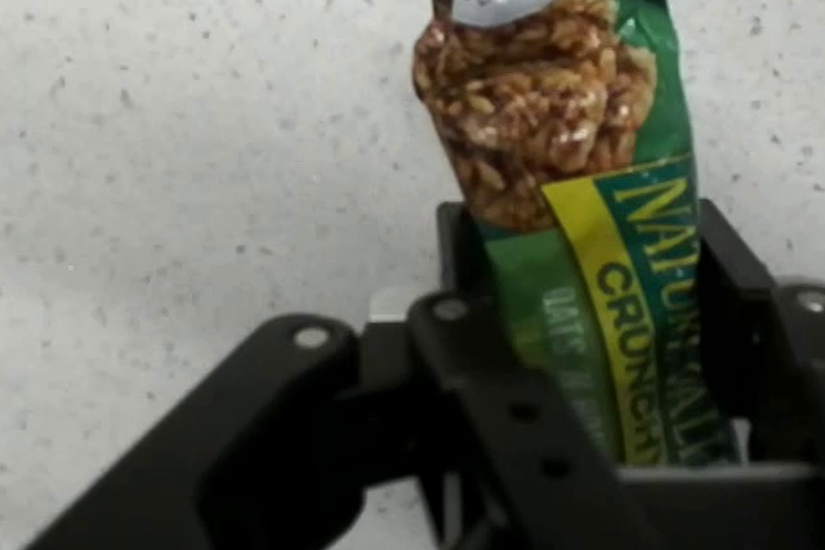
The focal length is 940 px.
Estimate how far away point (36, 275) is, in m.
0.23
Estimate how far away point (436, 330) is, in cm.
12.3
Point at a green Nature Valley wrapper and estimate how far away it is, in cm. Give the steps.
Location: (549, 90)
Endpoints: (480, 229), (696, 195)
Apparent span = sqrt((696 - 480)^2 + (229 - 195)^2) = 219 px
Physical span ≈ 3.4 cm
Distance = focal length * physical span / apparent span = 940 * 3.4 / 219 = 14.6 cm
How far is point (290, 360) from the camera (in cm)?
11.6
